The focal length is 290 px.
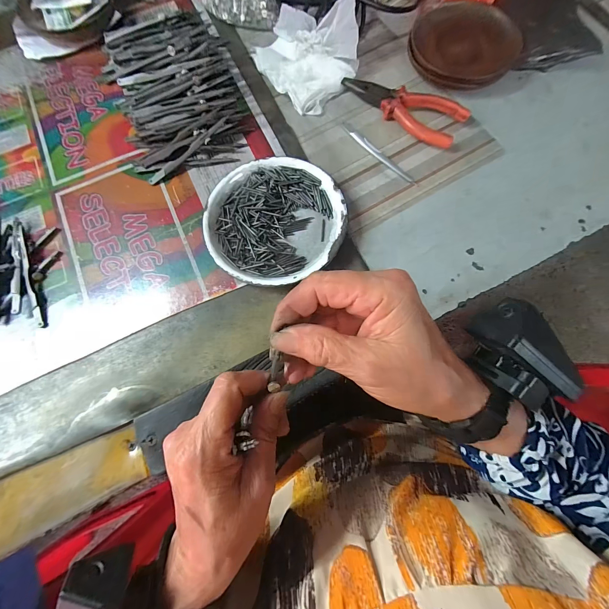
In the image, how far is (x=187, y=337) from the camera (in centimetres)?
26.2

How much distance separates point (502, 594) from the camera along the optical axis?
146 mm

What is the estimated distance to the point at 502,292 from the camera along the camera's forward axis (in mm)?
937

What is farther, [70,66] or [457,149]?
[70,66]

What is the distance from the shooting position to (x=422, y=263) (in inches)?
10.84

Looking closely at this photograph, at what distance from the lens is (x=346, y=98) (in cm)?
32.8

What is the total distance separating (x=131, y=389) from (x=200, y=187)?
0.675 feet

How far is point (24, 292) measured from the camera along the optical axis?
27.0 cm

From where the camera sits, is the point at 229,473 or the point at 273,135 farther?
the point at 273,135

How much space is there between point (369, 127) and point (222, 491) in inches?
13.97

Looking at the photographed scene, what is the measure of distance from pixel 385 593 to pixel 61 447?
0.257m

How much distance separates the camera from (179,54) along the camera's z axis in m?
0.304

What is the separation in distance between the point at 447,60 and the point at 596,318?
39.47 inches

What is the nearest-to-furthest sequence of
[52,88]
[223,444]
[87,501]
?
[223,444] → [87,501] → [52,88]

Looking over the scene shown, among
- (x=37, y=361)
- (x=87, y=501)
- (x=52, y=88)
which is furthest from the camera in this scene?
(x=52, y=88)

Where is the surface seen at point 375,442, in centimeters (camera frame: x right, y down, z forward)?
(7.3, 14.1, 29.7)

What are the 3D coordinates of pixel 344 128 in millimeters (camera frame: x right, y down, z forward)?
(44, -193, 319)

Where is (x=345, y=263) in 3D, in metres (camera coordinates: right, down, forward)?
(0.039, -0.039, 0.273)

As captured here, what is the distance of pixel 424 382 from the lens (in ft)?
0.489

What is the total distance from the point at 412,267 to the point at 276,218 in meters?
0.137

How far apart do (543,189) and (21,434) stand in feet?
1.736

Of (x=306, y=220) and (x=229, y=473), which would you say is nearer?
(x=229, y=473)

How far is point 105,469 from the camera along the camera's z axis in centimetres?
22.8
